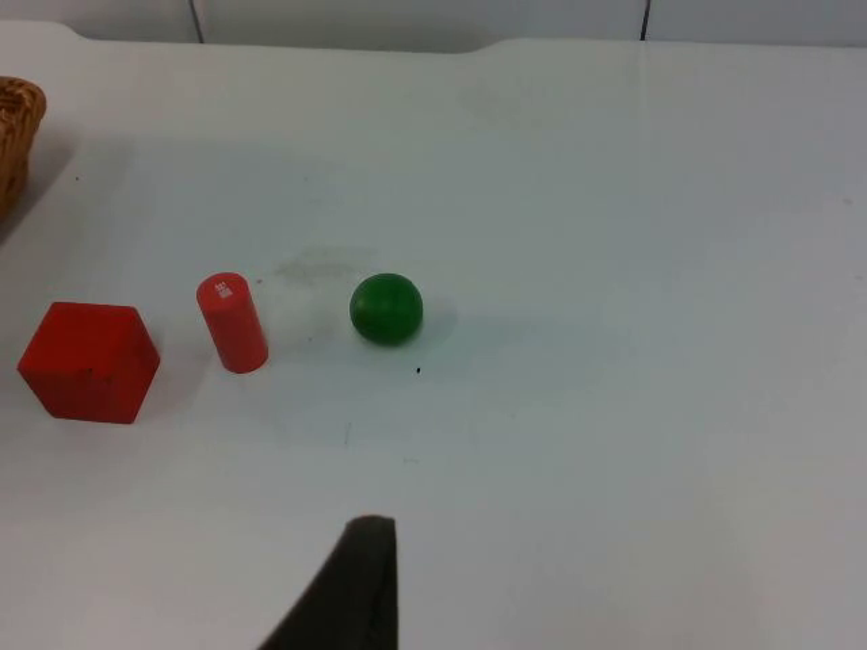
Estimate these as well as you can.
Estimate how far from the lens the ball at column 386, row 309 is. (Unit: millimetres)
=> 480 mm
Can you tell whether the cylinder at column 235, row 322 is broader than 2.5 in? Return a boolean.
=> False
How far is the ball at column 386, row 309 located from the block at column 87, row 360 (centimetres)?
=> 16.3 cm
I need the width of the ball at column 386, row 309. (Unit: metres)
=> 0.043 m
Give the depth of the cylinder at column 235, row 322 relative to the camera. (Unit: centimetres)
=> 45.9 cm
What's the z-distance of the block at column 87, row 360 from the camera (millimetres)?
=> 438 mm
